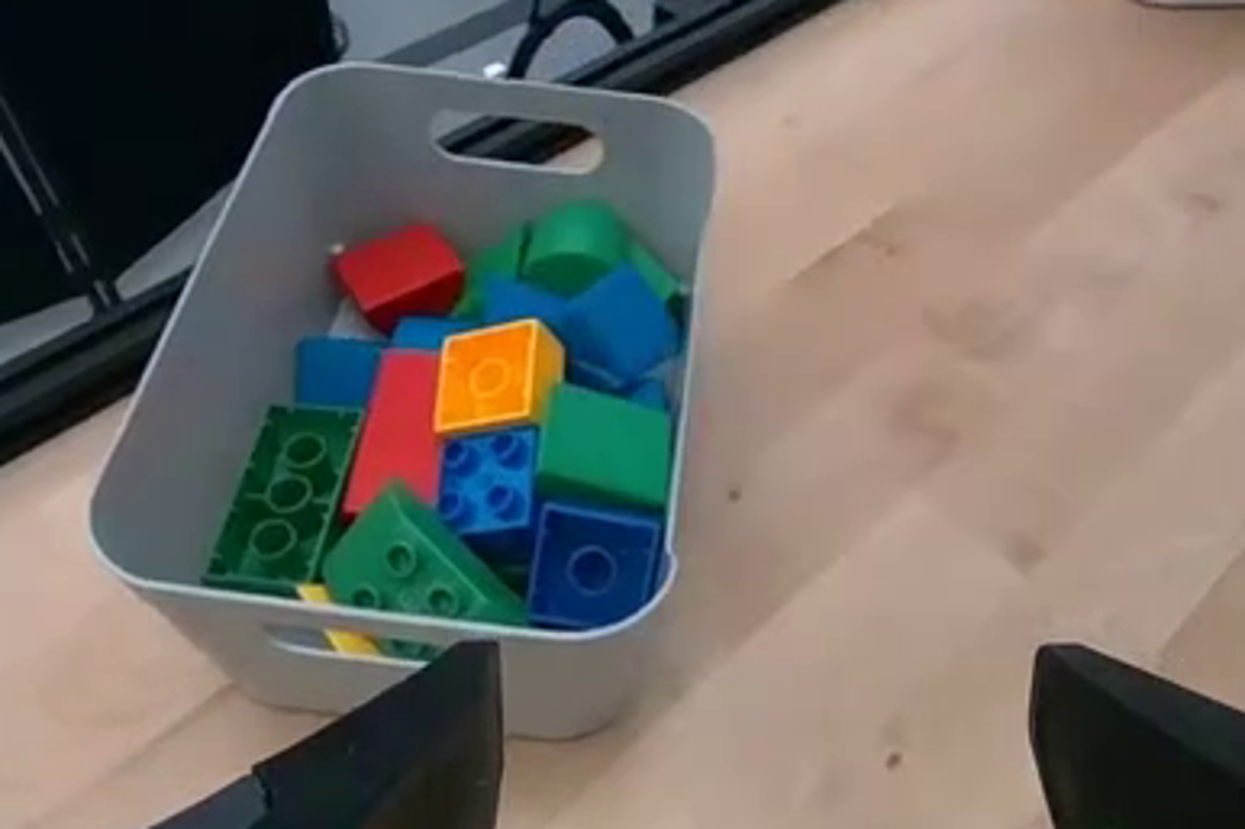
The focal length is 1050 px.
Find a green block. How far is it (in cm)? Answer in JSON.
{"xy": [604, 446], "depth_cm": 30.1}
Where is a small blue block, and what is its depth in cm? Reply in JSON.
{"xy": [330, 359], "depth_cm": 34.9}
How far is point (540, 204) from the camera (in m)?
0.37
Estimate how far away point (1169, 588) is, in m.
0.35
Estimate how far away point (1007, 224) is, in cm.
43.7
